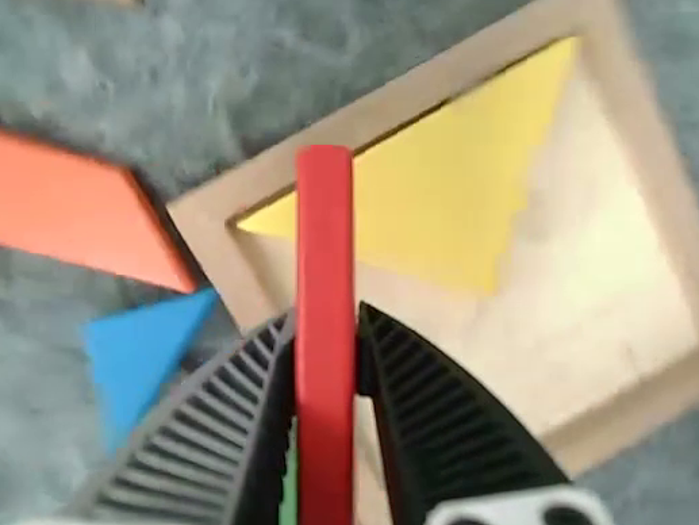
Tell me how far into the scene point (x=165, y=343) sits, measured from the camera.
=> Depth: 13.3cm.
Where along the depth axis is point (x=340, y=37), counting from the camera?
=> Somewhere near 12.0cm.
Please determine how far apart point (x=49, y=218) and point (x=177, y=152) are.
=> That's roughly 3.0cm.
Please tell me the depth of point (x=87, y=309) as seen from the camera.
=> The camera is 13.9cm from point (x=87, y=309).
